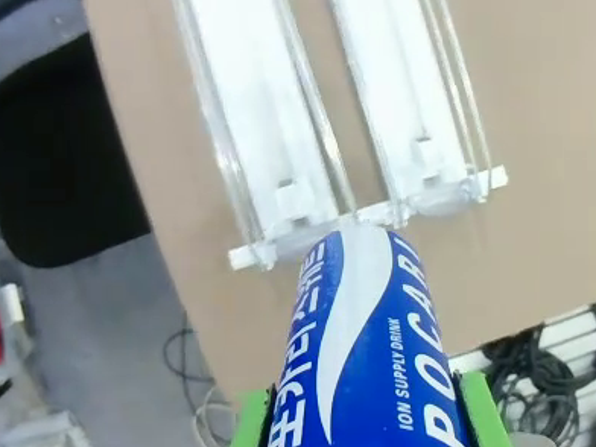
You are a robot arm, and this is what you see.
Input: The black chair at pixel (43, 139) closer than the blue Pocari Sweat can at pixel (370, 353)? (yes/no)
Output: No.
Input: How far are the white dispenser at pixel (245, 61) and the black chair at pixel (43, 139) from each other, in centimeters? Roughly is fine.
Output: ~68 centimeters.
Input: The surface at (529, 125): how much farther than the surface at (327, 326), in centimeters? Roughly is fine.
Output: ~31 centimeters.
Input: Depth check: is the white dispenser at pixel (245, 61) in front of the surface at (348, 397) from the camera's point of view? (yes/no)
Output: No.
